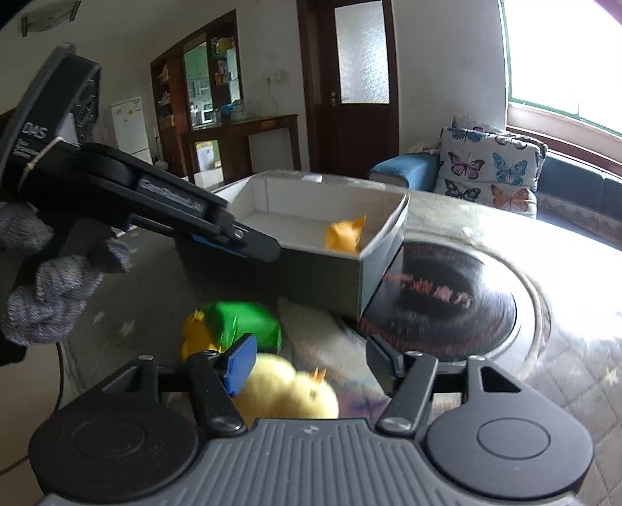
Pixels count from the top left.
nearer item, the surface at [268, 482] vs the surface at [296, 139]:
the surface at [268, 482]
the fluffy yellow chick at [290, 391] depth:
16.4 centimetres
the toy at [344, 236] vs the surface at [234, 439] farther:
the toy at [344, 236]
